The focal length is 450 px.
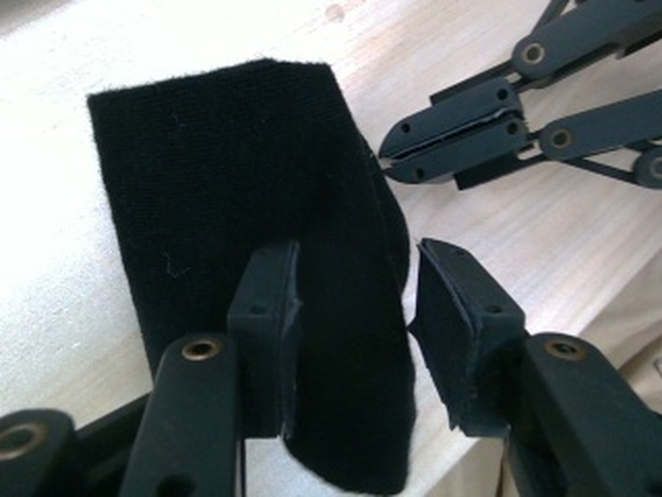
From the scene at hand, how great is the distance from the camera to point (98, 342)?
0.12 m

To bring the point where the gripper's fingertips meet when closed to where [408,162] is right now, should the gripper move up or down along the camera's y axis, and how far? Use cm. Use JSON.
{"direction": "up", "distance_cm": 3.2}

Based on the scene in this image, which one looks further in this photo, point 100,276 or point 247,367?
point 100,276

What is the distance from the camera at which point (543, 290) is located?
176 millimetres

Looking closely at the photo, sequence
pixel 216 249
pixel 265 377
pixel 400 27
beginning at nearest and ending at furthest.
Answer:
pixel 265 377
pixel 216 249
pixel 400 27

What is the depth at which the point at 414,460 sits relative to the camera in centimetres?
15.8

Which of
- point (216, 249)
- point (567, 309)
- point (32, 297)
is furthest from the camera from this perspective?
point (567, 309)

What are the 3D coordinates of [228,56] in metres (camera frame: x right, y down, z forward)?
(-0.031, -0.057, 0.133)

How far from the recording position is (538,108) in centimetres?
17.4

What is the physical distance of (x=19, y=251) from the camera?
0.12 meters

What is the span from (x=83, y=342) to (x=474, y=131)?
12.1 cm

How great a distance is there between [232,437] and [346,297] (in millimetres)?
44

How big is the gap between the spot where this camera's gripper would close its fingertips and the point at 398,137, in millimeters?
45

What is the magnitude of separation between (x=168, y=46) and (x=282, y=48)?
0.111 ft

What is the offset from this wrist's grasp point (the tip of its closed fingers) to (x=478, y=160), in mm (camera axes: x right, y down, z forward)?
(34, -31, 8)

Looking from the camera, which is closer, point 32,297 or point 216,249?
point 216,249

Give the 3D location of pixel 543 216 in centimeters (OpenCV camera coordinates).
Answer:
(8.2, -1.2, 17.6)

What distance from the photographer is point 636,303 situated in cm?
28.2

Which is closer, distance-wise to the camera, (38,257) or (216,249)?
(216,249)

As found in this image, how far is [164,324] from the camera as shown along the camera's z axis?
0.10 meters

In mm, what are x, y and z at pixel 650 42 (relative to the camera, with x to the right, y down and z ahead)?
(82, -53, 118)

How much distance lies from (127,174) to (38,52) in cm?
5.4

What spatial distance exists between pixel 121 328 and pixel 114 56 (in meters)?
0.08

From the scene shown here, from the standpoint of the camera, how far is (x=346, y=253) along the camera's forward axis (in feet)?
0.30

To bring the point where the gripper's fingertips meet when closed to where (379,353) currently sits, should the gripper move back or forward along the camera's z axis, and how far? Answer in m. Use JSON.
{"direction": "back", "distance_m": 0.020}

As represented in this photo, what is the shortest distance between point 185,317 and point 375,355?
4.1 centimetres

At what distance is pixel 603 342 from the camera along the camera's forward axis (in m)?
0.28
